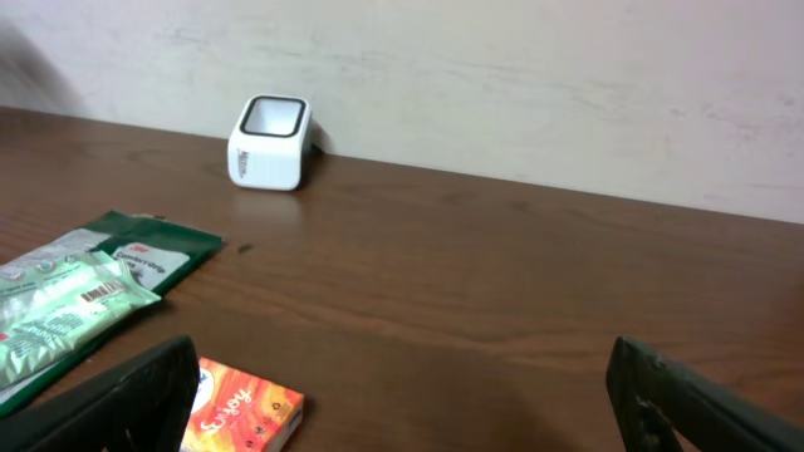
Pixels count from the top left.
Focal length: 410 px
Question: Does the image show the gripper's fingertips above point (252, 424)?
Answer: yes

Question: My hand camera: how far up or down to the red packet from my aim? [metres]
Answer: down: 0.113

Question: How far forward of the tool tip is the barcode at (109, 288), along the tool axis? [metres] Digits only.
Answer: 0.174

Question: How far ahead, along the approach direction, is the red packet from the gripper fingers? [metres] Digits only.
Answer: 0.087

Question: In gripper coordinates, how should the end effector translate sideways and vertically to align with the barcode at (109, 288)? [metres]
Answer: left: 0.210, then down: 0.093

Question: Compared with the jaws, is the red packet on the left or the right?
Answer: left

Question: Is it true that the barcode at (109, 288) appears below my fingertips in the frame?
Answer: no

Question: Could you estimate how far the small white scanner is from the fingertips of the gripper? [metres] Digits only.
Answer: 0.438

